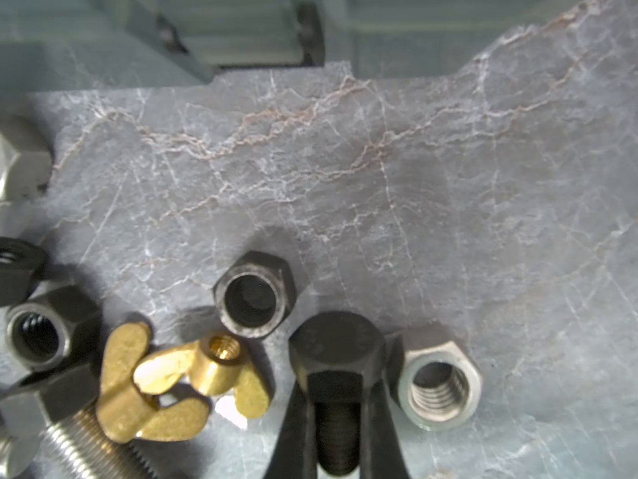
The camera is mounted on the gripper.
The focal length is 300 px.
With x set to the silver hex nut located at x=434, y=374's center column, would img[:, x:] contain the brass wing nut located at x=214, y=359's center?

no

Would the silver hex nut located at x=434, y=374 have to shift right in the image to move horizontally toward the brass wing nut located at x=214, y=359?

no

